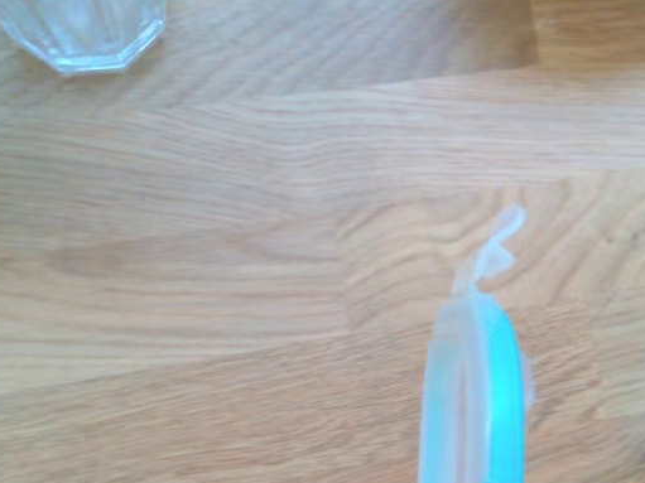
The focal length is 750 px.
| measured depth of the spot at (80, 397) | 28.8cm |
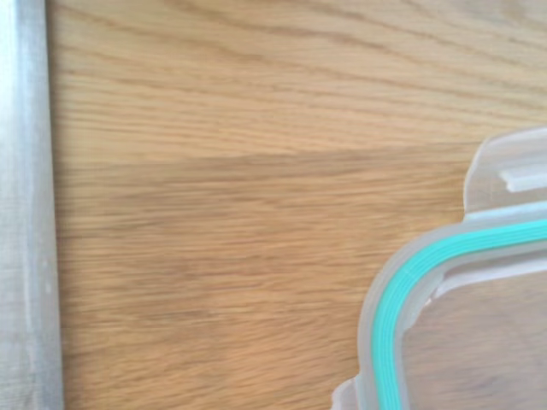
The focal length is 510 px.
| measured depth of the lid at (462, 300) | 16.4cm |
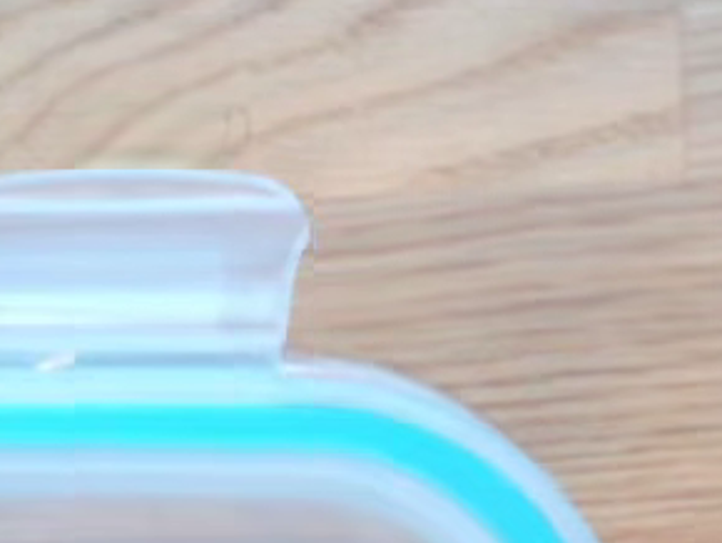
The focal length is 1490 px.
| measured depth of the spot at (148, 519) | 22.4cm |
